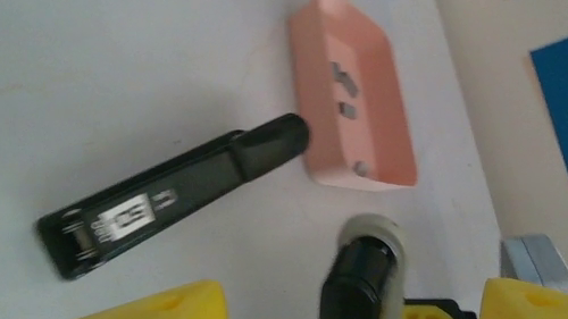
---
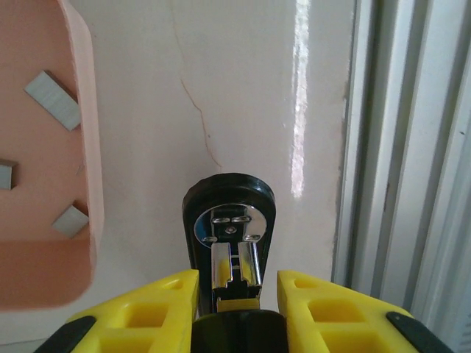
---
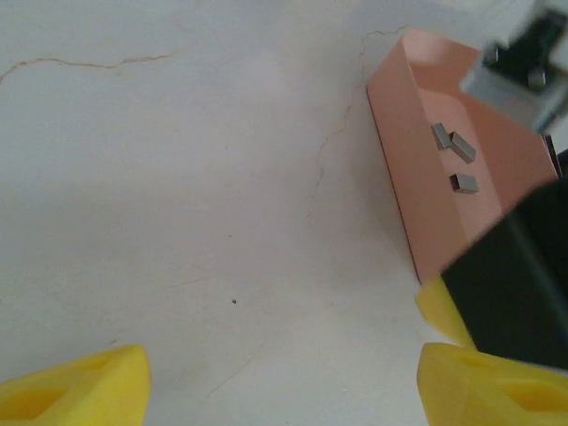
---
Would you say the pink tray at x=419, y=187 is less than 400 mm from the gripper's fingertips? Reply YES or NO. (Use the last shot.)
YES
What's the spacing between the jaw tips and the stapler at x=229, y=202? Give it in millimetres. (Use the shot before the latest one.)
26 mm away.
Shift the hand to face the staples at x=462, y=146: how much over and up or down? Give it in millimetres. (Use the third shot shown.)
144 mm right and 2 mm up to line up with the staples at x=462, y=146.
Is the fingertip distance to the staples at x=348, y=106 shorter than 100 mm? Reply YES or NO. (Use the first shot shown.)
NO
